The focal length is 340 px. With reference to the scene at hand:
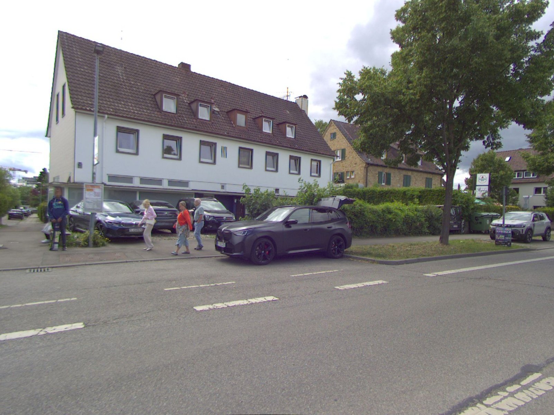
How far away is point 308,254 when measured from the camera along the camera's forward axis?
11409mm

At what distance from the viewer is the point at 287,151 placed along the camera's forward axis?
27737mm

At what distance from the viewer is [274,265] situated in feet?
29.7

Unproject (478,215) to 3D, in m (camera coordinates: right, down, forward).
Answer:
(13.93, 0.56, 23.95)

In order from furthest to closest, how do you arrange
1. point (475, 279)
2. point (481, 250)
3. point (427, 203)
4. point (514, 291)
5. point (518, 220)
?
1. point (427, 203)
2. point (518, 220)
3. point (481, 250)
4. point (475, 279)
5. point (514, 291)

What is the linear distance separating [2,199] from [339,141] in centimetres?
3393

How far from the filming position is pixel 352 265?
9.24 metres

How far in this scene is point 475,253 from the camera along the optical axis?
41.2 feet

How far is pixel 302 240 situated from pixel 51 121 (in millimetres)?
22154

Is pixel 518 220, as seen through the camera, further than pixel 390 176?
No

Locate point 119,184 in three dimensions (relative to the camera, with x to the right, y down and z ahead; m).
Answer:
(-8.56, -1.19, 18.30)

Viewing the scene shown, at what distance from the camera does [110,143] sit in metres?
18.9

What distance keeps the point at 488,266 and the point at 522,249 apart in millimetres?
6653

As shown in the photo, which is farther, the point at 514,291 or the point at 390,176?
the point at 390,176

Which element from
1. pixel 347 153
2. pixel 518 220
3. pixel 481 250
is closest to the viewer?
pixel 481 250

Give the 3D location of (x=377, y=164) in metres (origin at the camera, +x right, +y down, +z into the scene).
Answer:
(11.59, -4.81, 39.90)

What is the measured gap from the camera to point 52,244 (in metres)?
9.89

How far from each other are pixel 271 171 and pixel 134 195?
10.9 metres

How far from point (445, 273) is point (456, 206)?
1765 cm

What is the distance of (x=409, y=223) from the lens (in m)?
20.5

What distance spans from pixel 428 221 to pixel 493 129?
7.63m

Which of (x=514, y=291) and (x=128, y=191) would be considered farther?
(x=128, y=191)

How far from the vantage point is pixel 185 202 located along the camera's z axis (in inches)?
426
